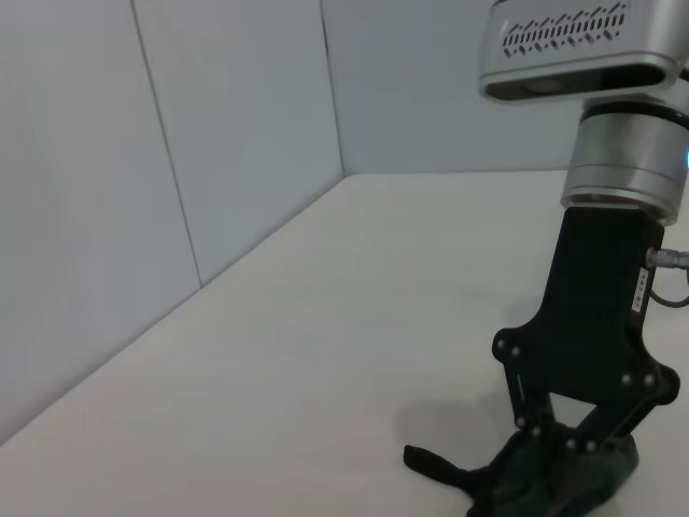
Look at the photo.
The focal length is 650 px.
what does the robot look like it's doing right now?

It seems to be gripping or picking up a dark, soft-looking item from a white surface.

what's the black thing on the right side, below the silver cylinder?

a robot gripper

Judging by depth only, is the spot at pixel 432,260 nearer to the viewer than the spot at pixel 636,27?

no

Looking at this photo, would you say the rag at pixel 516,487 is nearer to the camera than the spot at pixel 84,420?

yes

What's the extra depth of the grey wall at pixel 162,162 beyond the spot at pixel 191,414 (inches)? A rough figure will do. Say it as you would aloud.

five inches

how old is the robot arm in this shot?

can't tell from the photo

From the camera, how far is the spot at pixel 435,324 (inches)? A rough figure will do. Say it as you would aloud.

twenty-two inches

